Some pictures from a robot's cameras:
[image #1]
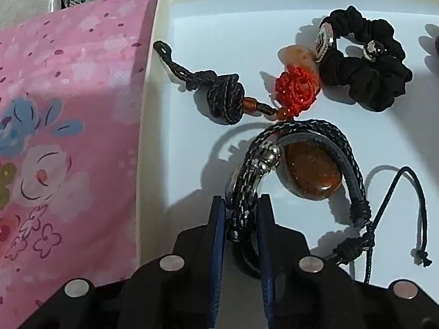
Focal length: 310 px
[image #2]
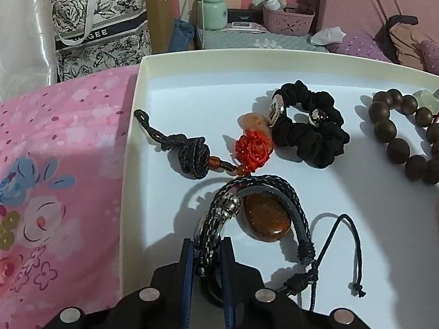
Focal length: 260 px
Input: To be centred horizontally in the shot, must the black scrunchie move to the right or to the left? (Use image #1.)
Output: Left
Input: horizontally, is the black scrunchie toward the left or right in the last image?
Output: Right
